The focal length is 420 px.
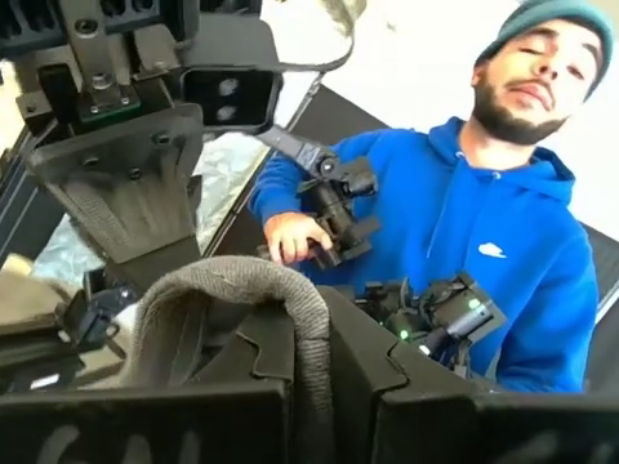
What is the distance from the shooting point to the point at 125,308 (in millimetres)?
670

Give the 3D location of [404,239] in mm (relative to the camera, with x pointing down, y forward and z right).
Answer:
(12, 734, 161)

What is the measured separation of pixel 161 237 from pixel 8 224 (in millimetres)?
341

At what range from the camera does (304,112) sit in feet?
7.958

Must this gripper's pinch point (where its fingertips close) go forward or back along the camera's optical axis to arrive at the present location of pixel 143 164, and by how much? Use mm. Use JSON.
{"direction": "forward", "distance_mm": 49}

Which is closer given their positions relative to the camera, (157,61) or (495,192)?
(157,61)

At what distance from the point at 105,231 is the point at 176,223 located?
0.088ft

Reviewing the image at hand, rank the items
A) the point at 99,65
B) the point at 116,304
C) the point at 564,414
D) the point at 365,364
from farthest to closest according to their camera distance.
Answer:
the point at 116,304, the point at 99,65, the point at 365,364, the point at 564,414

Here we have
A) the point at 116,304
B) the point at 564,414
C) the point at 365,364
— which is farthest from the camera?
the point at 116,304

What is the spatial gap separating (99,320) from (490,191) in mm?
682

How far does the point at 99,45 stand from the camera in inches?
4.95

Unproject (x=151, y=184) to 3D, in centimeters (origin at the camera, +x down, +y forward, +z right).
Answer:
(-1.9, 16.3, -6.3)

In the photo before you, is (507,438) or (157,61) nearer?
(507,438)

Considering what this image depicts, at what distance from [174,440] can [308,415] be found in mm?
51

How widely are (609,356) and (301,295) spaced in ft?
7.036

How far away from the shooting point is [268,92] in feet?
0.699

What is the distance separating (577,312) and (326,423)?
28.98 inches

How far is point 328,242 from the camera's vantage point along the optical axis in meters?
0.681

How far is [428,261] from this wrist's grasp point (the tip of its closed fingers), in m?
0.642

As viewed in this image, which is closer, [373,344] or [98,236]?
[373,344]

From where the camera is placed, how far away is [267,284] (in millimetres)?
90

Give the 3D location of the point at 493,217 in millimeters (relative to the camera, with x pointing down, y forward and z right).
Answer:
(-24, 718, 304)

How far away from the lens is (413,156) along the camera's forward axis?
0.787m

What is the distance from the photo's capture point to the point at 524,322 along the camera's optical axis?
2.288 feet

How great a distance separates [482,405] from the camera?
0.038 metres

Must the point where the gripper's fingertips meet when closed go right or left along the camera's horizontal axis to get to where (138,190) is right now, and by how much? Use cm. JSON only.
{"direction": "left", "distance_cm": 6.9}

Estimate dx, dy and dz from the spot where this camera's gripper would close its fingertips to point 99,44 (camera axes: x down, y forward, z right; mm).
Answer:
(-79, 16, -67)
